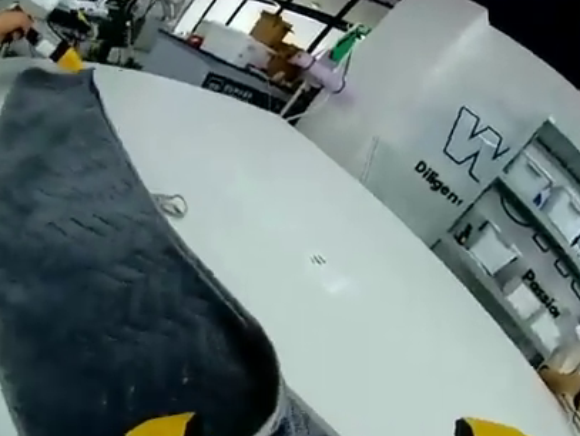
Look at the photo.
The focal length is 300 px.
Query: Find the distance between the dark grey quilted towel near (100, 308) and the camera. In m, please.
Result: 0.15
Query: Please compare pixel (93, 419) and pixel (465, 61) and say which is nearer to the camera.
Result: pixel (93, 419)
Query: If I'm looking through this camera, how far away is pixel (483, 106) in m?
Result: 2.27
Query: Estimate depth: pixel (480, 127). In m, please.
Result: 2.31
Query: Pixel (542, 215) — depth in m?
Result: 1.49
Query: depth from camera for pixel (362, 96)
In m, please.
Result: 2.71
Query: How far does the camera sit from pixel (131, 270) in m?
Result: 0.19
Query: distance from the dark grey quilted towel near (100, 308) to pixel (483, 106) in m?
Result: 3.07
